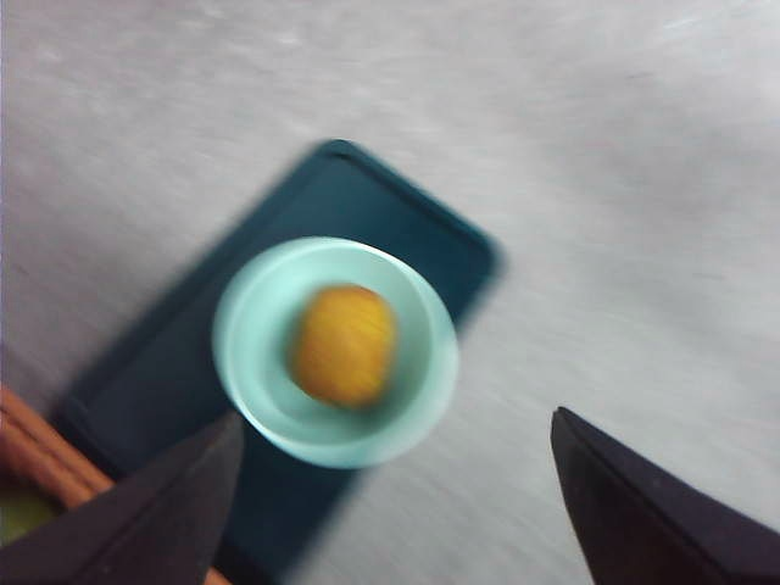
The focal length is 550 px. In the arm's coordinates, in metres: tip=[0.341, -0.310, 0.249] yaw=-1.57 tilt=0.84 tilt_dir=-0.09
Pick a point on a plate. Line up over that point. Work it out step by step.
Plate: pixel (274, 354)
Where the gripper would land: (367, 521)
Offset right in the image ≈ -0.058 m
Offset up in the image ≈ 0.091 m
Image right, in the arm's axes = (cos(yaw), sin(yaw)) = (cos(-1.57), sin(-1.57)) = (0.001, -1.000)
Image up, in the arm's axes = (-sin(yaw), cos(yaw)) = (1.000, 0.001)
Move = offset right * image right + offset up * image up = -0.058 * (0.001, -1.000) + 0.091 * (1.000, 0.001) = (0.091, 0.058) m
Goal = tip + move = (0.341, -0.310) + (0.091, 0.058) = (0.432, -0.252) m
Length of the move = sqrt(0.091^2 + 0.058^2) = 0.108 m
Lined up to begin with (within 0.02 m)? 0.108 >= 0.02, so no
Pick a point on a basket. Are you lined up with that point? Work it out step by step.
Basket: pixel (37, 451)
Where the gripper would land: (367, 521)
Offset right in the image ≈ -0.151 m
Offset up in the image ≈ 0.023 m
Image right, in the arm's axes = (cos(yaw), sin(yaw)) = (cos(-1.57), sin(-1.57)) = (0.001, -1.000)
Image up, in the arm's axes = (-sin(yaw), cos(yaw)) = (1.000, 0.001)
Move = offset right * image right + offset up * image up = -0.151 * (0.001, -1.000) + 0.023 * (1.000, 0.001) = (0.023, 0.151) m
Goal = tip + move = (0.341, -0.310) + (0.023, 0.151) = (0.364, -0.159) m
Length of the move = sqrt(0.023^2 + 0.151^2) = 0.153 m
Lined up (within 0.02 m)? 0.153 >= 0.02, so no
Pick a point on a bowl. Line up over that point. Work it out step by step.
Bowl: pixel (250, 324)
Where the gripper would land: (367, 521)
Offset right in the image ≈ -0.069 m
Offset up in the image ≈ 0.098 m
Image right, in the arm's axes = (cos(yaw), sin(yaw)) = (cos(-1.57), sin(-1.57)) = (0.001, -1.000)
Image up, in the arm's axes = (-sin(yaw), cos(yaw)) = (1.000, 0.001)
Move = offset right * image right + offset up * image up = -0.069 * (0.001, -1.000) + 0.098 * (1.000, 0.001) = (0.098, 0.069) m
Goal = tip + move = (0.341, -0.310) + (0.098, 0.069) = (0.439, -0.241) m
Length of the move = sqrt(0.098^2 + 0.069^2) = 0.120 m
Lined up to begin with (within 0.02 m)? 0.120 >= 0.02, so no
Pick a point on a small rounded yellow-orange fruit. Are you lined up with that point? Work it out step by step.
Small rounded yellow-orange fruit: pixel (343, 345)
Where the gripper would land: (367, 521)
Offset right in the image ≈ -0.017 m
Offset up in the image ≈ 0.085 m
Image right, in the arm's axes = (cos(yaw), sin(yaw)) = (cos(-1.57), sin(-1.57)) = (0.001, -1.000)
Image up, in the arm's axes = (-sin(yaw), cos(yaw)) = (1.000, 0.001)
Move = offset right * image right + offset up * image up = -0.017 * (0.001, -1.000) + 0.085 * (1.000, 0.001) = (0.085, 0.017) m
Goal = tip + move = (0.341, -0.310) + (0.085, 0.017) = (0.426, -0.293) m
Length of the move = sqrt(0.085^2 + 0.017^2) = 0.087 m
Lined up (within 0.02 m)? 0.087 >= 0.02, so no
